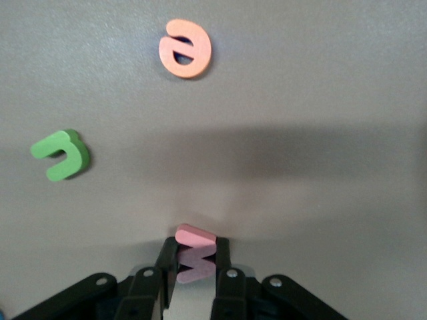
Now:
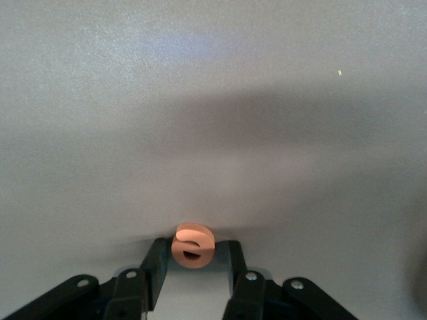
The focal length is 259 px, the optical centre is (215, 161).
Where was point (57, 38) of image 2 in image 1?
out of view
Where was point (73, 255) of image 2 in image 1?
[41, 65]
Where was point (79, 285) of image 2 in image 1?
on the gripper
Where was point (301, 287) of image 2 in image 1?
on the gripper
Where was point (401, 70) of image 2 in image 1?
out of view
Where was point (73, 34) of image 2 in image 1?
out of view
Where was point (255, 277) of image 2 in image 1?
on the gripper
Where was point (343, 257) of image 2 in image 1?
[359, 86]
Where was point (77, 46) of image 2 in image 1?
out of view
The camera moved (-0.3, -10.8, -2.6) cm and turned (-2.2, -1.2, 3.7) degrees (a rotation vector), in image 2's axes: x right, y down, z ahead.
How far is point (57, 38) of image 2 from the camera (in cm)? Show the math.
Same point in image 1: out of view, so can't triangulate
Depth by eye ≈ 12.6 cm
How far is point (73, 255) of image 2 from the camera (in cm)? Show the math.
Same point in image 1: (41, 65)
Lens distortion: small
Corrected for the turn = (41, 65) rotated by (2.2, 1.2, -3.7) degrees = (40, 66)
Disparity in y = 66 - 255 = -189 px
Pixels from centre = 66 - 161 = -95 px
Depth = (focal length × move down - pixels from centre × move ahead) / disparity = (259 × (-10.8) - (-95) × (-2.6)) / (-189) = (-2797.2 - 247) / (-189) = -3044.2 / (-189) = 16.1 cm
